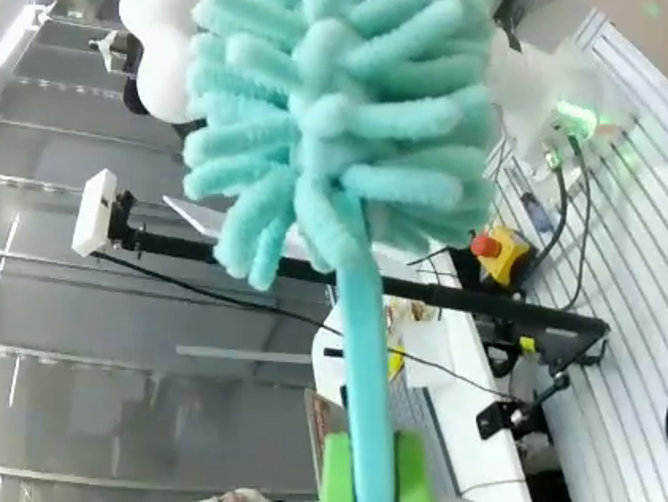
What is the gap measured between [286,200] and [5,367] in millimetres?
2795

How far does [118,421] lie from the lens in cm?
247.4

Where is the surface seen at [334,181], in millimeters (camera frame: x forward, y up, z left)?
(120, 14, 0)

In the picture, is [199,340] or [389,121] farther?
[199,340]

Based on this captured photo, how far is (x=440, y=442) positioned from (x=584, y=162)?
50.8 centimetres

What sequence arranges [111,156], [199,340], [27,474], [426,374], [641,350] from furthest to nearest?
[111,156]
[199,340]
[27,474]
[426,374]
[641,350]

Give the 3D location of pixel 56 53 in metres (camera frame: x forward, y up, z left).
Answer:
(4.271, 1.706, 2.275)

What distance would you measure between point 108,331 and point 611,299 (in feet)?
8.414

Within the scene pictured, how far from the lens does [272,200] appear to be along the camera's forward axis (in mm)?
125

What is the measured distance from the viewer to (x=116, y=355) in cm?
271.0

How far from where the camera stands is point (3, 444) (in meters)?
2.128

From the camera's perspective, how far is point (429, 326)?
0.997 m

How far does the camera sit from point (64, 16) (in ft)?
15.428

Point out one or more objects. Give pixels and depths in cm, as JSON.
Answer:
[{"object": "turquoise duster", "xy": [343, 91], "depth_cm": 11.7}]

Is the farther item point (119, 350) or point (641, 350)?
point (119, 350)

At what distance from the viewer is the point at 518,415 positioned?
30.01 inches

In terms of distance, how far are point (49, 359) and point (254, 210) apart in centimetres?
281.5

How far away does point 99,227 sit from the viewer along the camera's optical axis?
0.401 m
